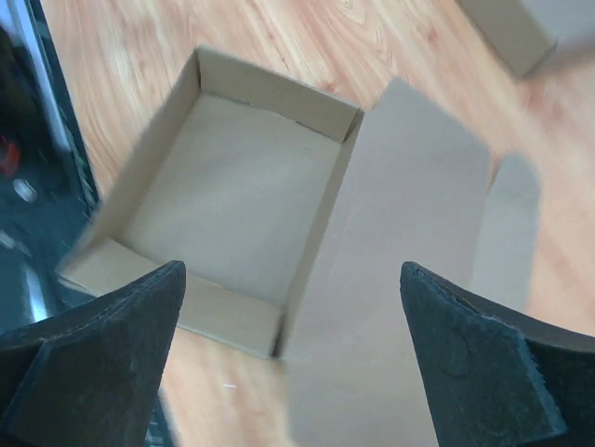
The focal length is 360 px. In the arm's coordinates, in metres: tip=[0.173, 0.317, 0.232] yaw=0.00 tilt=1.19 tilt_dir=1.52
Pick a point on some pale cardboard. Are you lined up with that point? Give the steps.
Pale cardboard: pixel (219, 188)
Going straight down, the gripper lands at: (256, 309)
Error right in the picture ~ -0.043 m
Error up in the picture ~ 0.129 m
Picture right, in the arm's axes = (cos(yaw), sin(yaw)) = (cos(0.00), sin(0.00)) = (1.000, 0.000)
Picture up, in the arm's axes = (-sin(yaw), cos(yaw)) = (0.000, 1.000)
Move = error right * picture right + error up * picture up = -0.043 * (1.000, 0.000) + 0.129 * (0.000, 1.000) = (-0.043, 0.129) m
Target = tip + move = (0.173, 0.317) + (-0.043, 0.129) = (0.130, 0.446) m
Distance to move = sqrt((-0.043)**2 + 0.129**2) = 0.136 m
Lined up (within 0.02 m)? 0.136 >= 0.02, so no
